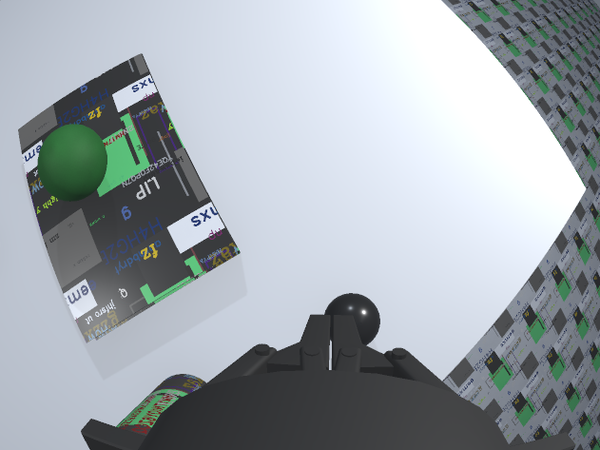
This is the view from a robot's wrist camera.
Need the left-right offset of the ball at x=360, y=314 wrt the fingertips. Give it in mm. Answer in a sentence.
Answer:
The arm's lateral step to align the jaws with the ball at x=360, y=314 is 19 mm right.
How far is the book in front of your fingers, counting only the gripper's forward direction? Give it in mm. Answer in a sentence.
Answer:
For the fingertips to be even with the book, the arm must advance 103 mm.
How far sideways must you move the gripper to be aligned with the ball at x=72, y=163? Give it in mm. Answer in a sentence.
Answer:
The side-to-side move that centers the gripper on the ball at x=72, y=163 is 172 mm left.
Please say whether the book lies to the right of the robot's hand. Yes or no?
Answer:
No
what's the in-plane offset to the spot at pixel x=203, y=35 from the tool tip's line
Give it in mm. Answer in a sentence.
Answer:
The lateral and vertical move bringing the gripper in line with the spot at pixel x=203, y=35 is 135 mm left and 204 mm up.
